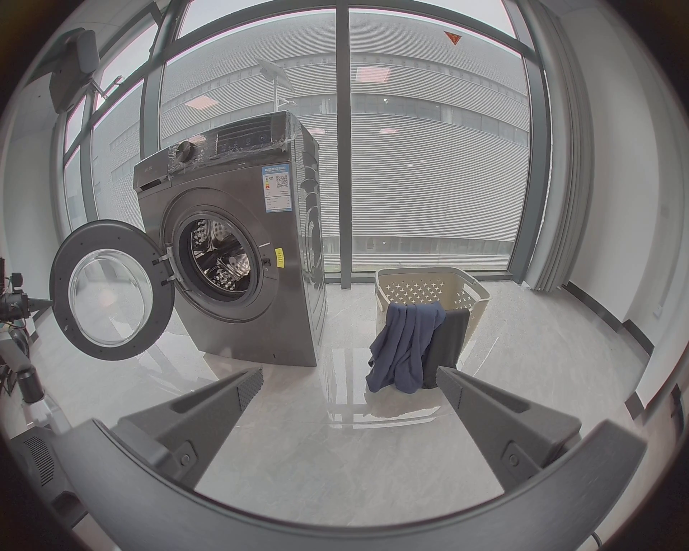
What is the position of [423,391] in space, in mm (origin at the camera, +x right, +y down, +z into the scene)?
(290, 432, 585)

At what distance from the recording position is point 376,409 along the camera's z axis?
544mm

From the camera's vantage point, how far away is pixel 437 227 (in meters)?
1.238

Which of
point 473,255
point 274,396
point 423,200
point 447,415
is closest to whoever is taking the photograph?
point 447,415

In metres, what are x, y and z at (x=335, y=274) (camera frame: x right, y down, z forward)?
(-0.069, 0.000, 1.345)

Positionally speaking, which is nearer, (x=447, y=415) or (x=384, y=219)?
(x=447, y=415)

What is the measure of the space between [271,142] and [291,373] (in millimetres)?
771

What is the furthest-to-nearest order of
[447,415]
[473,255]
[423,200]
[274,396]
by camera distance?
1. [473,255]
2. [423,200]
3. [274,396]
4. [447,415]

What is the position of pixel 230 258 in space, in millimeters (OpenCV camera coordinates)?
(-562, -81, 825)

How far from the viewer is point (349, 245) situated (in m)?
1.134

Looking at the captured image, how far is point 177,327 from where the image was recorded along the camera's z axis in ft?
2.793

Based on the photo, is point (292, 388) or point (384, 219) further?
point (384, 219)

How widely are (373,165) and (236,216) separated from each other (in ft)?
3.082

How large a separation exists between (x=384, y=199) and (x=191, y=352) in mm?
1416

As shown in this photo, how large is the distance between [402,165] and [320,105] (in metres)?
0.627

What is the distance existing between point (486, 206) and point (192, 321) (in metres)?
1.907

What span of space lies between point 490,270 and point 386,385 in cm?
144.5

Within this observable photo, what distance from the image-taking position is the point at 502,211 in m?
1.154

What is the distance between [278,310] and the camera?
0.562m

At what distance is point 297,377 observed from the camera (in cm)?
66.1

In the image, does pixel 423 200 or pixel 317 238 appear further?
pixel 423 200

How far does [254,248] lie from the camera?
1.585ft

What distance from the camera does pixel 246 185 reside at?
0.394 m
